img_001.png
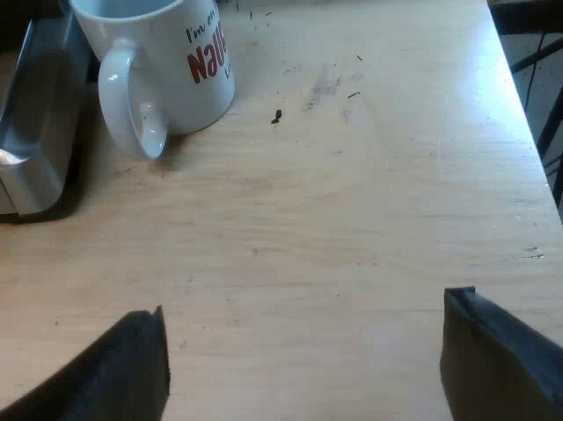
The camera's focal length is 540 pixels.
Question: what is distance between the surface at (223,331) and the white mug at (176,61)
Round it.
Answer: From the surface at (223,331) to the white mug at (176,61) it is 0.16 m.

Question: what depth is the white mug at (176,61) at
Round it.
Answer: The z-distance from the camera to the white mug at (176,61) is 0.31 m.

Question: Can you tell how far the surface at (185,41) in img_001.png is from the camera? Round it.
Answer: The surface at (185,41) in img_001.png has a depth from the camera of 0.31 m.

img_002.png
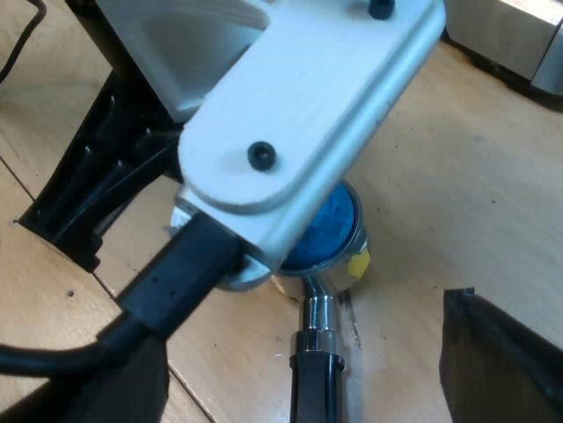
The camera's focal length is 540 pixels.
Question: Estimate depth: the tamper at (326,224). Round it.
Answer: The distance from the camera to the tamper at (326,224) is 0.24 m.

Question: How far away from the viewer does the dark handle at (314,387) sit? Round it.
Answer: The distance between the lens and the dark handle at (314,387) is 0.23 m.

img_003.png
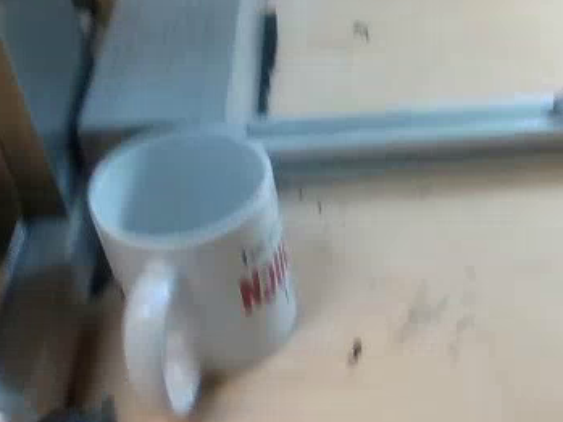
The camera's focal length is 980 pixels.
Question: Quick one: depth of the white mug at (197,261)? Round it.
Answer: The depth of the white mug at (197,261) is 0.41 m.

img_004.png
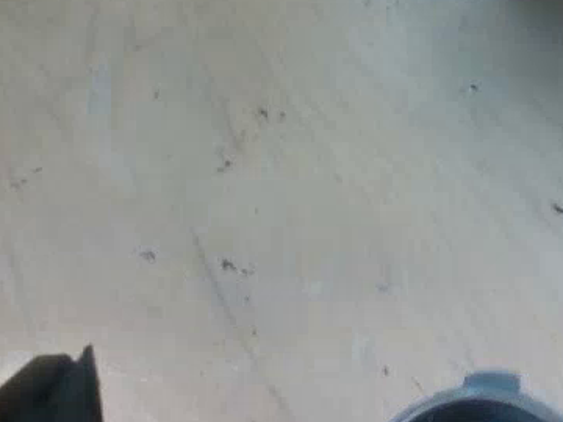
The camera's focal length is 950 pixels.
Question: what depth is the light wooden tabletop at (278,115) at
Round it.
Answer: From the viewpoint of this photo, the light wooden tabletop at (278,115) is 0.33 m away.

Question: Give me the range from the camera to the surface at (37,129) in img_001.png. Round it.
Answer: The distance from the camera to the surface at (37,129) in img_001.png comes out to 0.31 m.

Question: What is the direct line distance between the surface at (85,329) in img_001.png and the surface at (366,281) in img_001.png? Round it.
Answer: The surface at (85,329) in img_001.png and the surface at (366,281) in img_001.png are 0.16 m apart.

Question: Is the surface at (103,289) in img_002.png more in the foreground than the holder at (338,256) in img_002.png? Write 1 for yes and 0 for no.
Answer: 0

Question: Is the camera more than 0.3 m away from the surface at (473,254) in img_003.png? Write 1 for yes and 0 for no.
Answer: 1

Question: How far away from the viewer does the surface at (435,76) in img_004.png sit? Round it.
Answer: The distance from the camera to the surface at (435,76) in img_004.png comes out to 0.32 m.

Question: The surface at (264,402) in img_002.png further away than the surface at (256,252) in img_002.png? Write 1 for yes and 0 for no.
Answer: 1

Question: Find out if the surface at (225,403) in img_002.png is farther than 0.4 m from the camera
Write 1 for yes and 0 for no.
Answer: 0

